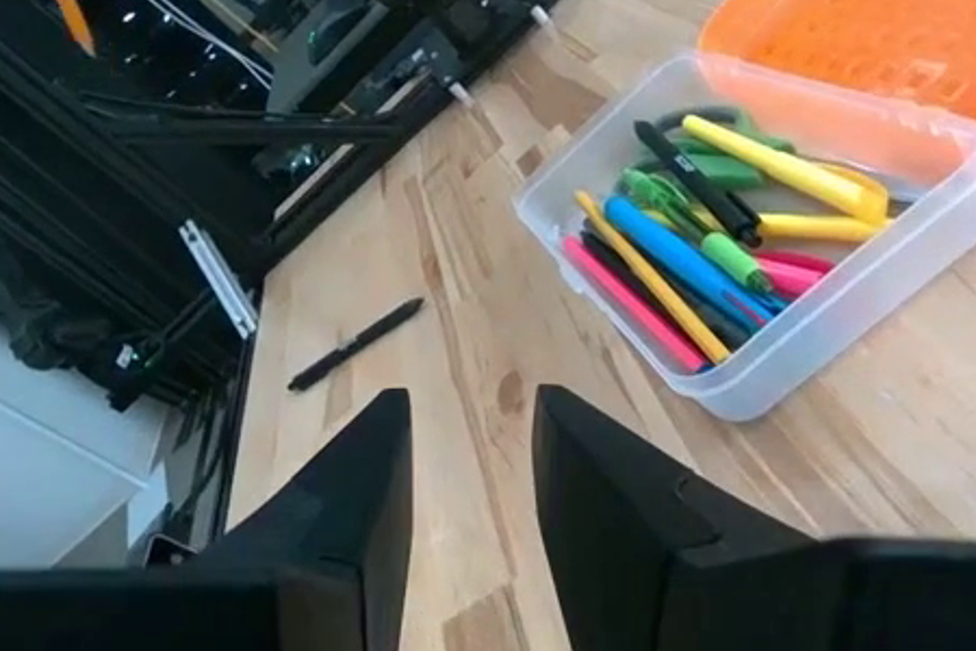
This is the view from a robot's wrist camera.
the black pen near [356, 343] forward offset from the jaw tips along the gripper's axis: 39.2 cm
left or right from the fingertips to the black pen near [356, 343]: Left
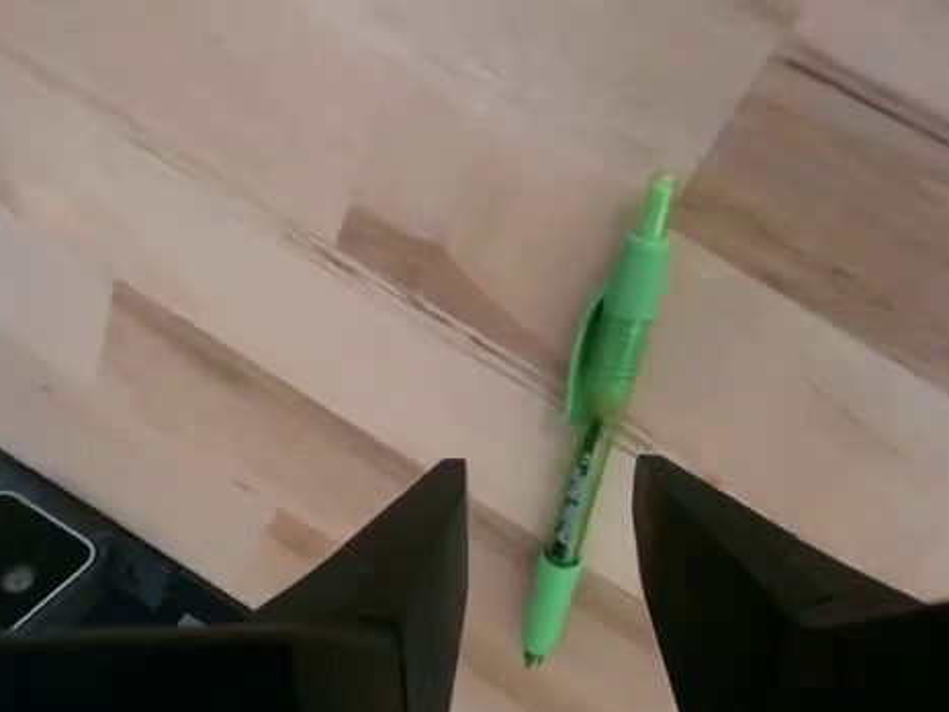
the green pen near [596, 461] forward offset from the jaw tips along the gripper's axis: 4.6 cm
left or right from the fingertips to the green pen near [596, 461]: Right
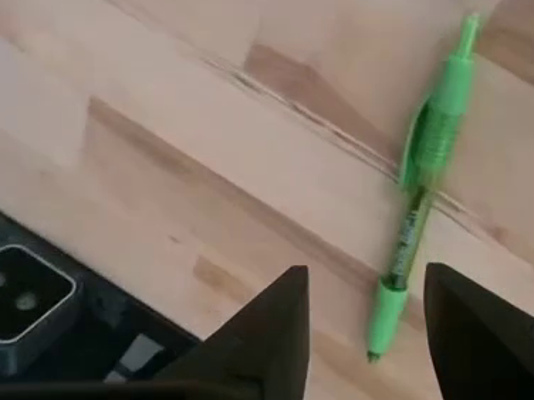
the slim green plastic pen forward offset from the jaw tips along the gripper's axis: 5.3 cm
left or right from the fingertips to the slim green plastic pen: Right
